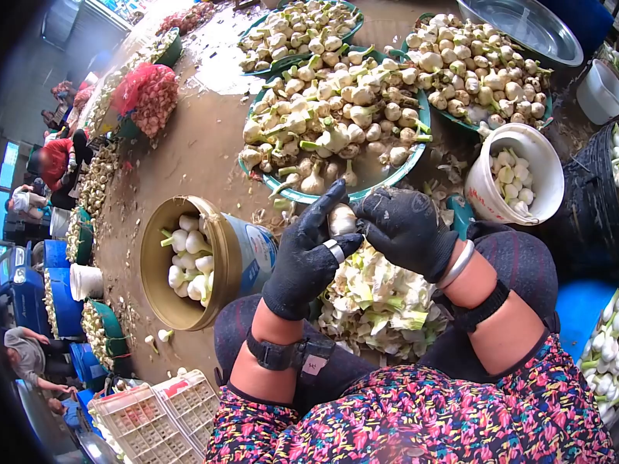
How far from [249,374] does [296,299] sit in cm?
12.6

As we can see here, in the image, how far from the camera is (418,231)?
204mm

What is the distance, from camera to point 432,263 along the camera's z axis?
0.204 meters

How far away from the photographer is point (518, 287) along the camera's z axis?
0.655 ft

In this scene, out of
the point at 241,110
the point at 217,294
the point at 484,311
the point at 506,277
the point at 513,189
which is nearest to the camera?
the point at 484,311

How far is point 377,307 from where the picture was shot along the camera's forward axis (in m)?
0.569

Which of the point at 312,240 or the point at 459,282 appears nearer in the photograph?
the point at 459,282

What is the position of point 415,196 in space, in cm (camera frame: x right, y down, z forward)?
(10.3, -3.5, 21.5)

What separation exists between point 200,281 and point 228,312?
278 mm

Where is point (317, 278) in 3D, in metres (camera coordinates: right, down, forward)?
(0.008, 0.047, 0.237)

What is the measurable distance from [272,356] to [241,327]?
98 mm

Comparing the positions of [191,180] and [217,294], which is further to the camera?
[191,180]

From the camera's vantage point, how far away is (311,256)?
242 mm

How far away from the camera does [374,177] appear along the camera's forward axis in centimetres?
58.2

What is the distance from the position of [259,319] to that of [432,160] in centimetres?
70.0

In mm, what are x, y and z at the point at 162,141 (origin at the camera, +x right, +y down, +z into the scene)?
(-929, -546, 1198)

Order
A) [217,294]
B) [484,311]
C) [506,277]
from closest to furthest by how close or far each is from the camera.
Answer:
[484,311], [506,277], [217,294]

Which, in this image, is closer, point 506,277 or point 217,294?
point 506,277

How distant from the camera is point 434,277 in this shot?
8.27 inches

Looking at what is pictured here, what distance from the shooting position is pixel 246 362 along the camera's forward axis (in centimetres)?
26.4

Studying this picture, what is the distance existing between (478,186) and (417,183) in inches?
8.25

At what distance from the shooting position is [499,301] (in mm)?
178

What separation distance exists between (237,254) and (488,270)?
1.555 feet
